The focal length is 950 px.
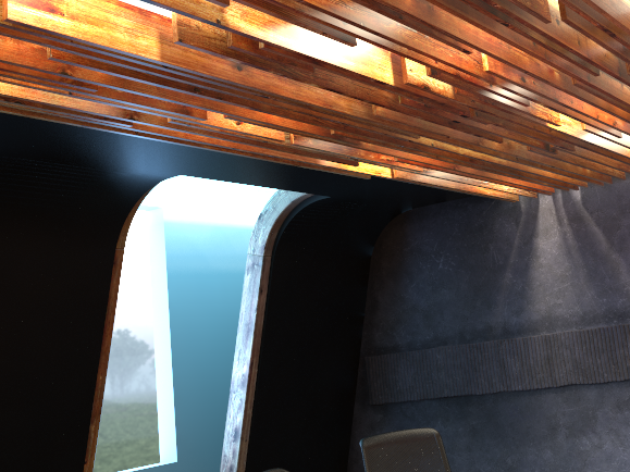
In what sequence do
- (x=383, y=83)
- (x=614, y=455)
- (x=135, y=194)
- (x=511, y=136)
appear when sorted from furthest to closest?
(x=614, y=455)
(x=135, y=194)
(x=511, y=136)
(x=383, y=83)

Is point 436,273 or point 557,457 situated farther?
point 436,273

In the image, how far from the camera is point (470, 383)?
8789 millimetres

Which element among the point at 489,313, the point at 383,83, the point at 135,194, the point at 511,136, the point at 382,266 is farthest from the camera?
the point at 382,266

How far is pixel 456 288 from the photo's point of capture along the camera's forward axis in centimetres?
894

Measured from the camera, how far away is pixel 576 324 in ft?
27.0

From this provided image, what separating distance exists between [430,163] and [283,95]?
219 cm

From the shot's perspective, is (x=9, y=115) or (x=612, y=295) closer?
(x=9, y=115)

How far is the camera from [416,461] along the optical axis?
6.34 meters

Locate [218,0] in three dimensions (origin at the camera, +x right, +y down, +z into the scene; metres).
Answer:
(-0.33, -0.80, 3.22)

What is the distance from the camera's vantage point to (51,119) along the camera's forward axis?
448 centimetres

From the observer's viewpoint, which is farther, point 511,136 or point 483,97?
point 511,136

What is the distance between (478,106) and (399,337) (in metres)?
4.56

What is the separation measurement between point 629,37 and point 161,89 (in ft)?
6.98

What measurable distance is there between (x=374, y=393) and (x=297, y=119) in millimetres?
5011

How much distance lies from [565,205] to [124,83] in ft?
17.1

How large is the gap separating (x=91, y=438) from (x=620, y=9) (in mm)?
4731

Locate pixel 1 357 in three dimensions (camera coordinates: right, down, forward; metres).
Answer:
(-1.91, 0.72, 6.20)

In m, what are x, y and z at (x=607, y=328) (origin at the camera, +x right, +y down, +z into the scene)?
(2.47, 0.79, 8.06)

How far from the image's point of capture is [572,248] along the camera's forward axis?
828 cm

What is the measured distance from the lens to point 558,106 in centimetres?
526

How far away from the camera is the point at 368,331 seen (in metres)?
9.48

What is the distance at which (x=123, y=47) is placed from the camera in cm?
363
